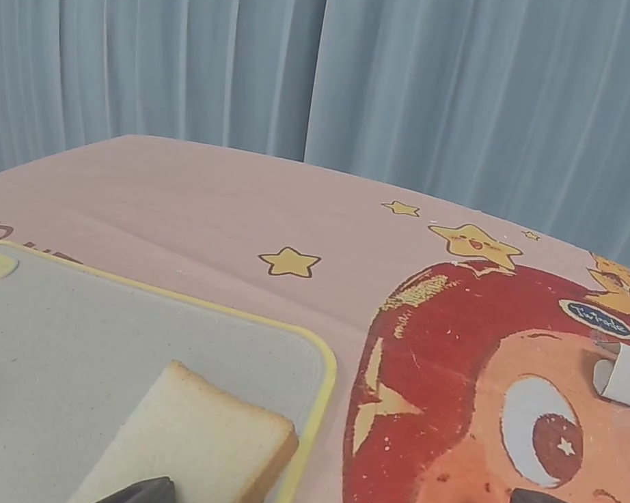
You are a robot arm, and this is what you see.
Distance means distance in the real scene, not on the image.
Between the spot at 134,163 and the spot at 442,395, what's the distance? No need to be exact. Approximately 16 inches.
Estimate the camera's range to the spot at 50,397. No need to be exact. Close to 4 inches.
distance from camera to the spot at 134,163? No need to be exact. About 16 inches.
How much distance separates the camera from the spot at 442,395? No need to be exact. Roughly 5 inches.
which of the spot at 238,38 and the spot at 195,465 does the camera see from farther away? Looks like the spot at 238,38.
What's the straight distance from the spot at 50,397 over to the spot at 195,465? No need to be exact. Best guess: 3 inches.
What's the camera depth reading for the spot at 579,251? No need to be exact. 13 inches.
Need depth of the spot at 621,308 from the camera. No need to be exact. It's about 9 inches away.
